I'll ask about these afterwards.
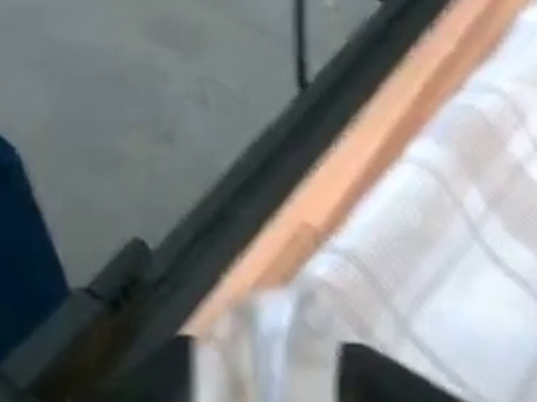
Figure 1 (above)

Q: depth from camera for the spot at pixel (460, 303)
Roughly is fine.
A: 19 cm
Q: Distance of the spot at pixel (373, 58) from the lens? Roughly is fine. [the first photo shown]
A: 24 cm
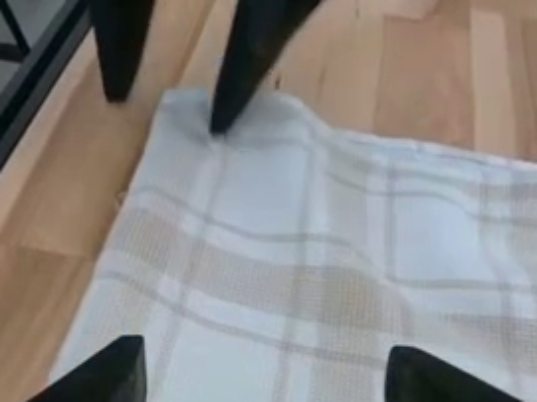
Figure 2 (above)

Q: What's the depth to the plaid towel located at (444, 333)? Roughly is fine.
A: 22 cm
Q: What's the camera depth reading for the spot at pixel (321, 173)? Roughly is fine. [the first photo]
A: 20 cm
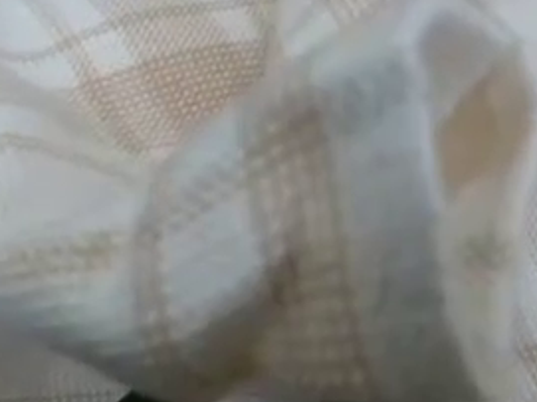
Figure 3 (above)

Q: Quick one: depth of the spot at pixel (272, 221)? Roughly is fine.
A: 8 cm
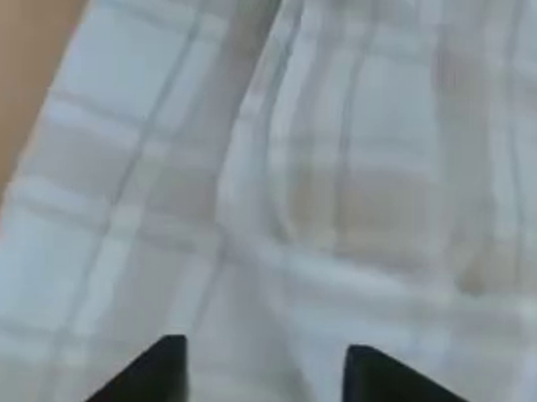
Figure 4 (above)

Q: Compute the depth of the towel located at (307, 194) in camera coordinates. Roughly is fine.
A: 24 cm
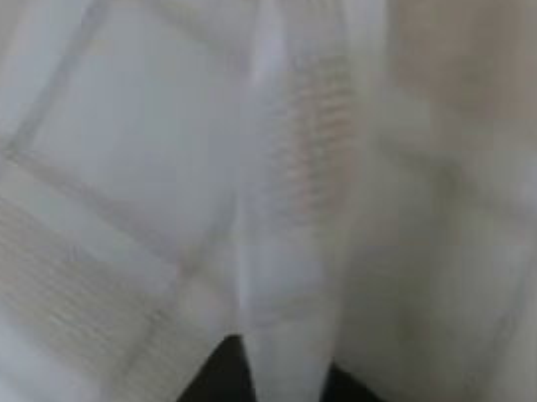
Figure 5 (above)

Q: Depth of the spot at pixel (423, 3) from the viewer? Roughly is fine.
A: 12 cm
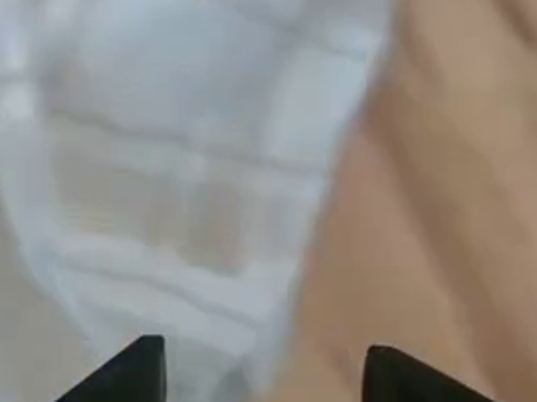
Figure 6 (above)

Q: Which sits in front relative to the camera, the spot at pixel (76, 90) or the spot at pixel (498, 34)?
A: the spot at pixel (76, 90)
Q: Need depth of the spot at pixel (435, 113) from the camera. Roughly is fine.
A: 24 cm
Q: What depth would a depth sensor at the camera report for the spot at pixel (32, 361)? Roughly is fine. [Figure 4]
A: 19 cm
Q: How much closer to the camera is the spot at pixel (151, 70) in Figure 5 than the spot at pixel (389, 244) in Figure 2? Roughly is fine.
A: 12 cm
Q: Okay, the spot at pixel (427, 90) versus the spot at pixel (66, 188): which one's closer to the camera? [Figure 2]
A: the spot at pixel (66, 188)
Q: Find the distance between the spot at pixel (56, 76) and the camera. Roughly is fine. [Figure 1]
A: 115 cm
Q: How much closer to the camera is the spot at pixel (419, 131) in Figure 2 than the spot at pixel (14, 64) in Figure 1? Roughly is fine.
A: 85 cm
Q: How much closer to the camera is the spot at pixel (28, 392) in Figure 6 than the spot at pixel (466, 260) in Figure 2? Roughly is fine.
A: 4 cm
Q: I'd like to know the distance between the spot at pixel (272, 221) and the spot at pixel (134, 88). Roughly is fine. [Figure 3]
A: 7 cm
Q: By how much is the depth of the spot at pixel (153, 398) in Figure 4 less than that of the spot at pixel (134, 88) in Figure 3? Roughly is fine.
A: 6 cm
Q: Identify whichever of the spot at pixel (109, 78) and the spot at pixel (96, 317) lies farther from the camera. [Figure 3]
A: the spot at pixel (109, 78)
